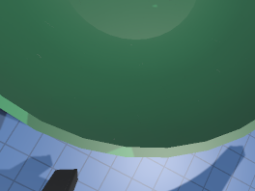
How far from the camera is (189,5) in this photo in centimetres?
18.2

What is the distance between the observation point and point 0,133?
0.17 meters

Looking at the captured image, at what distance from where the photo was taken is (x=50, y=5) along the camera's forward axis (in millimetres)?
169

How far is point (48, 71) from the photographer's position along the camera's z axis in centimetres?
15.3

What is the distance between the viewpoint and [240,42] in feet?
0.56
